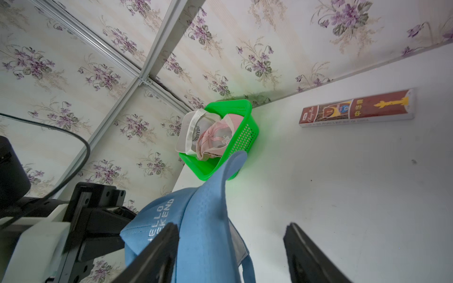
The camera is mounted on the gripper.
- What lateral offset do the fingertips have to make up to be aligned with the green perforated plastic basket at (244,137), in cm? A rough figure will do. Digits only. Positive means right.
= 5
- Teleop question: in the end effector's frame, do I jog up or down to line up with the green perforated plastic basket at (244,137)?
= down
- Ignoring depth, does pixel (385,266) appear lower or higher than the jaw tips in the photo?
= Lower
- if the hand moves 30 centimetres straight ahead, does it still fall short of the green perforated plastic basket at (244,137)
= Yes
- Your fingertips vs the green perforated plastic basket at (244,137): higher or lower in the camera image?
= Lower
